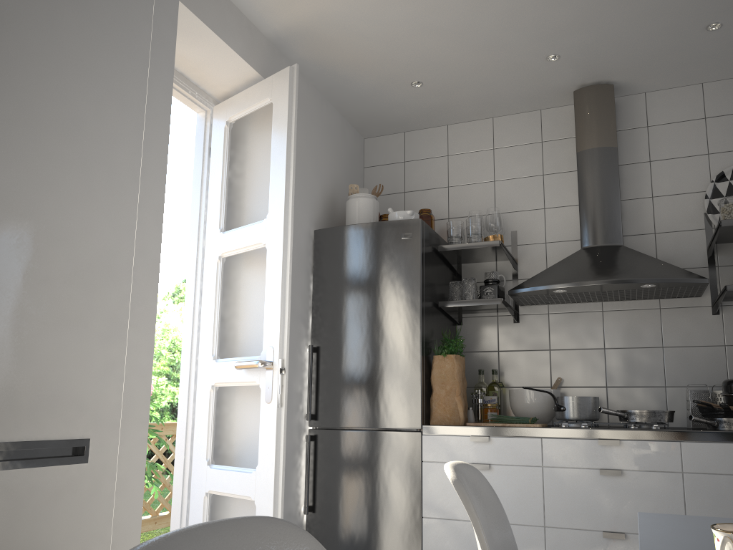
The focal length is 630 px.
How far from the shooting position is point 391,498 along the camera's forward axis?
111 inches

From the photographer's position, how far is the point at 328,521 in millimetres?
2914

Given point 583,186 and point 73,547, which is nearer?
point 73,547

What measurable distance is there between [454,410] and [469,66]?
167 cm

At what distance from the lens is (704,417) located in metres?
2.70

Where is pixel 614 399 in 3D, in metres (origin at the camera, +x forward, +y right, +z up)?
(3.16, 1.24, -0.49)

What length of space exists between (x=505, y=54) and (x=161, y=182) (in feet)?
7.05

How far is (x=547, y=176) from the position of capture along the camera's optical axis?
11.4 feet

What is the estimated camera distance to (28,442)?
1067 millimetres

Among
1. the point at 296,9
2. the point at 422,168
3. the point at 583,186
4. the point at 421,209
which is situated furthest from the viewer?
the point at 422,168

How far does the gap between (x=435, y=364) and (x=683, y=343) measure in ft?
4.04

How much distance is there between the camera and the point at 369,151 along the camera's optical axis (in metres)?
3.93

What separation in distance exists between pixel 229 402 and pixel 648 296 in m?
2.07

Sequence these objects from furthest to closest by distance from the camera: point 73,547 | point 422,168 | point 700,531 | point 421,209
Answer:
point 422,168, point 421,209, point 700,531, point 73,547

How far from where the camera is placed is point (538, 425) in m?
2.71

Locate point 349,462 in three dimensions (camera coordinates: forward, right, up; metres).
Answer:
(2.92, -0.08, -0.75)

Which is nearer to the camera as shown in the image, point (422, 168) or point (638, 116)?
point (638, 116)

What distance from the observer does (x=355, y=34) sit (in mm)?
2869

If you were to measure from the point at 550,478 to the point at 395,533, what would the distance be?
72 cm

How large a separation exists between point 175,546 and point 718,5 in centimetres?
306

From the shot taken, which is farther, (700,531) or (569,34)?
(569,34)

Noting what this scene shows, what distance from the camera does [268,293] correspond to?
253cm

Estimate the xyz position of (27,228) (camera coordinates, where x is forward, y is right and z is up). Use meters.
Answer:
(1.09, -0.58, 0.12)
